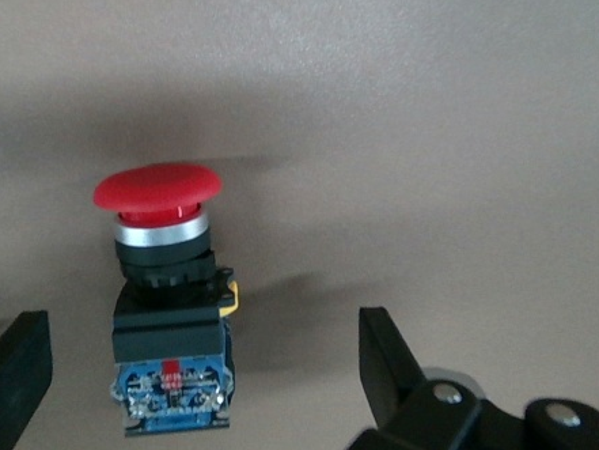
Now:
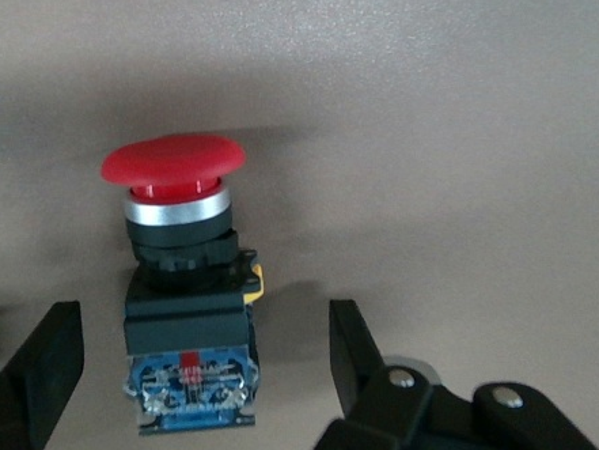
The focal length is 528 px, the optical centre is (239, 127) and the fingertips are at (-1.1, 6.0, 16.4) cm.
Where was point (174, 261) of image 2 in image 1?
[157, 278]
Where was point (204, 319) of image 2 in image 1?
[184, 331]
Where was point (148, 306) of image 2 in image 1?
[133, 319]
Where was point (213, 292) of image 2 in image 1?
[192, 307]
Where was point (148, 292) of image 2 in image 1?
[134, 306]
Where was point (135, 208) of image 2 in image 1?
[123, 231]
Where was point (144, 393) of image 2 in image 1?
[130, 398]
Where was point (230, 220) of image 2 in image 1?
[208, 241]
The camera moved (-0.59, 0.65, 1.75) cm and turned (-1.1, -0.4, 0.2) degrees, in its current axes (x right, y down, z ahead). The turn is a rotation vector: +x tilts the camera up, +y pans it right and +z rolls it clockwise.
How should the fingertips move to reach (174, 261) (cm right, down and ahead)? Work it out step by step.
In image 1: (157, 278)
Lens distortion: small
With the camera's turn undone = (157, 278) rotated by (1.1, 0.4, -0.2) degrees = (162, 267)
Disparity in x = 162 − 174 = -12 px
Pixels from centre = 162 − 239 = -77 px
Depth = (focal length × move right − pixels from centre × move ahead) ÷ disparity = (528 × (-0.59) − (-77) × 1.75) ÷ (-12) = (-311.52 − (-134.75)) ÷ (-12) = -176.77 ÷ (-12) = 14.7 cm
Right of the camera = (x − centre x) × depth ÷ focal length = (174 − 239) × 14.7 ÷ 528 = -1.8 cm
Down from the camera = (y − centre y) × depth ÷ focal length = (261 − 127) × 14.7 ÷ 528 = 3.7 cm
From the fingertips = (right, down, depth) − fingertips = (-1.8, 3.7, 14.7) − (-1.1, 6.0, 16.4) = (-0.7, -2.3, -1.7) cm
Between the fingers? no
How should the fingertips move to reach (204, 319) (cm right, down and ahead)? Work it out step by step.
In image 1: (184, 331)
Lens distortion: small
With the camera's turn undone = (184, 331) rotated by (1.1, 0.4, -0.2) degrees = (189, 319)
Disparity in x = 189 − 204 = -15 px
Pixels from centre = 189 − 239 = -50 px
Depth = (focal length × move right − pixels from centre × move ahead) ÷ disparity = (528 × (-0.59) − (-50) × 1.75) ÷ (-15) = (-311.52 − (-87.5)) ÷ (-15) = -224.02 ÷ (-15) = 14.9 cm
Right of the camera = (x − centre x) × depth ÷ focal length = (204 − 239) × 14.9 ÷ 528 = -1.0 cm
Down from the camera = (y − centre y) × depth ÷ focal length = (319 − 127) × 14.9 ÷ 528 = 5.4 cm
From the fingertips = (right, down, depth) − fingertips = (-1.0, 5.4, 14.9) − (-1.1, 6.0, 16.4) = (0.1, -0.6, -1.5) cm
Between the fingers? yes
